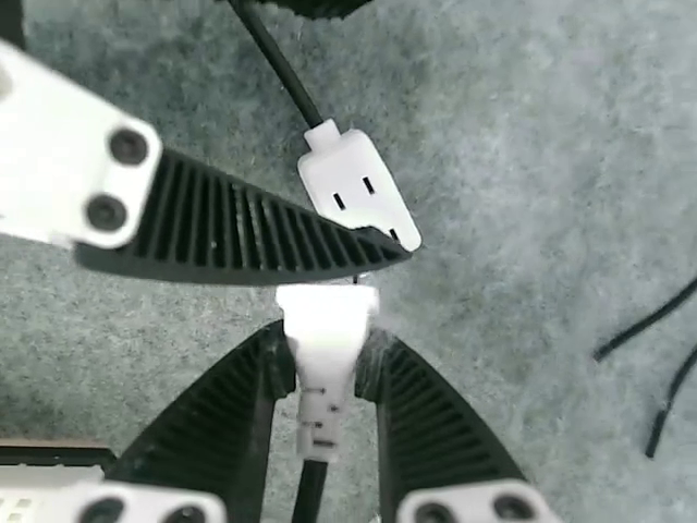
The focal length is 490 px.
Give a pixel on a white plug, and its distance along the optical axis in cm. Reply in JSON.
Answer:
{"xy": [325, 311], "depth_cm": 11.1}

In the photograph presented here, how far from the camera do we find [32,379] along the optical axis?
0.683 feet

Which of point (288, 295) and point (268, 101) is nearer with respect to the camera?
point (288, 295)

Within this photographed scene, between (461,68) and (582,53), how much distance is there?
0.048m

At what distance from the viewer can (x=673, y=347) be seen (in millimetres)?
240

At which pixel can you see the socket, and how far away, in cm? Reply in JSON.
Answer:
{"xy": [351, 191], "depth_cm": 17.8}

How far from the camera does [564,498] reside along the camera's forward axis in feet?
0.864

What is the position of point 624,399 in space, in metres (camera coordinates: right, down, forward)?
(0.133, 0.069, 0.247)

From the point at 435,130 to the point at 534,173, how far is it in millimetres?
46

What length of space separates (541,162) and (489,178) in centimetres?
2.2

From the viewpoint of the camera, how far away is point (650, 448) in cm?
25.6

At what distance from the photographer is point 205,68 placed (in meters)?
0.177

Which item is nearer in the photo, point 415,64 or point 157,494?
point 157,494

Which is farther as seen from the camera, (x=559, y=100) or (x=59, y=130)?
(x=559, y=100)

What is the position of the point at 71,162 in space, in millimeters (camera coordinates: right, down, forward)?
(-42, -14, 71)

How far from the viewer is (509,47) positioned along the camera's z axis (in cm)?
18.7

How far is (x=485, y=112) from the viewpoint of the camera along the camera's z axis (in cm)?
19.3

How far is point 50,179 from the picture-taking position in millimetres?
70

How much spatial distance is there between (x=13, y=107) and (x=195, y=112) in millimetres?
123
